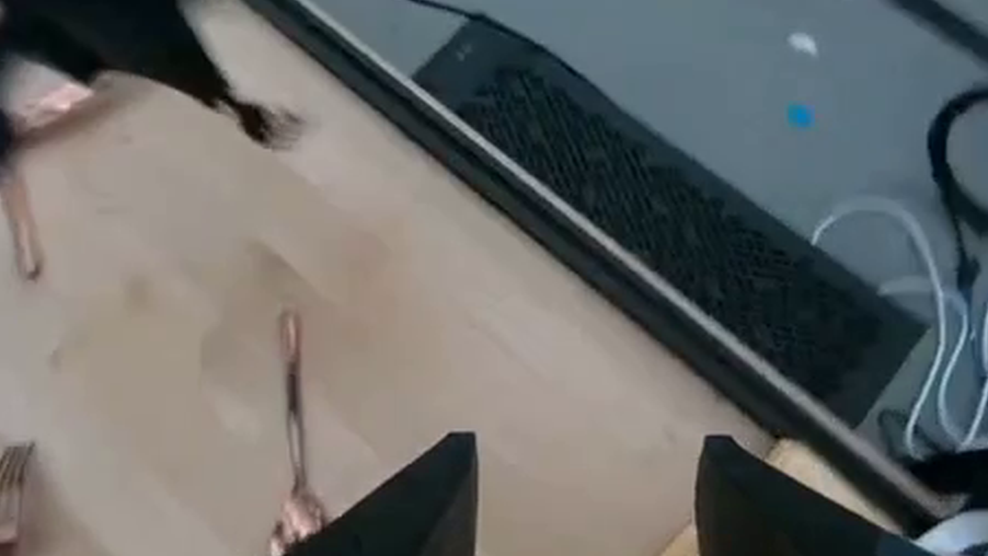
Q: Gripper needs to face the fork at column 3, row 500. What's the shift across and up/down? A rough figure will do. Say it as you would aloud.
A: thirty-one centimetres to the left, seventeen centimetres down
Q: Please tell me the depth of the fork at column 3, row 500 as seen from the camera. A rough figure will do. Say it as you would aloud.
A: forty centimetres
